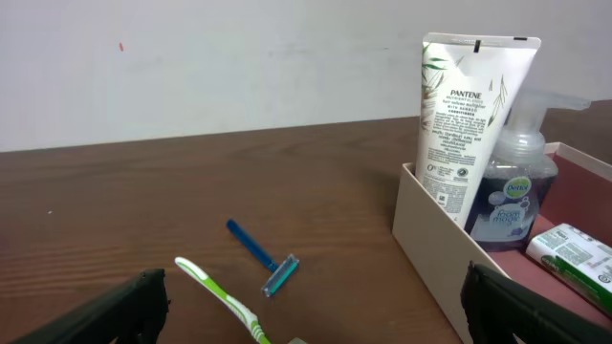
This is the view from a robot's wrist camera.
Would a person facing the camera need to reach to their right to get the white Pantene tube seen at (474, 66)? no
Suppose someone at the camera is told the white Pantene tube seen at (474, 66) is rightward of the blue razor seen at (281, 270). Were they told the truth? yes
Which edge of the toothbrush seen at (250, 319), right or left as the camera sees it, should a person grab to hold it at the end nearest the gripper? right
